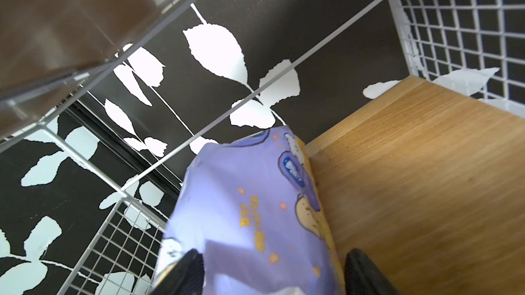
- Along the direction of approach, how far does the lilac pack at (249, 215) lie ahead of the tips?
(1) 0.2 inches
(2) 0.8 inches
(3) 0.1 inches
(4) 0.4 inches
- (2)
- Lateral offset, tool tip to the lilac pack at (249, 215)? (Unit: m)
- 0.012 metres left
